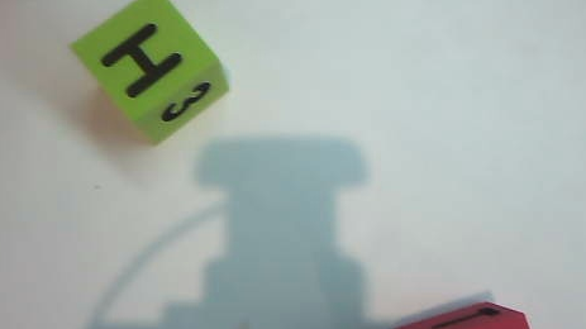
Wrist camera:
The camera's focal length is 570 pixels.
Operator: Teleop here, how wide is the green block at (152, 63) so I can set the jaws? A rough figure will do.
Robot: The span of the green block at (152, 63) from edge to edge is 5 cm.
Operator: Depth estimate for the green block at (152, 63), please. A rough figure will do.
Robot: The green block at (152, 63) appears at a camera distance of 27 cm.
